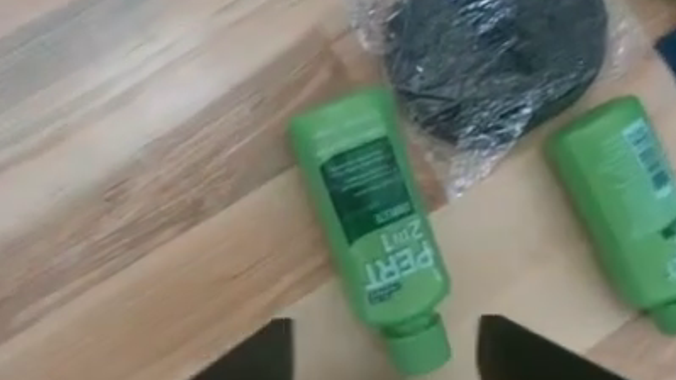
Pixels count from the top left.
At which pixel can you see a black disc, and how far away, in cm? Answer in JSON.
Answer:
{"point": [500, 21], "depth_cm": 21.7}
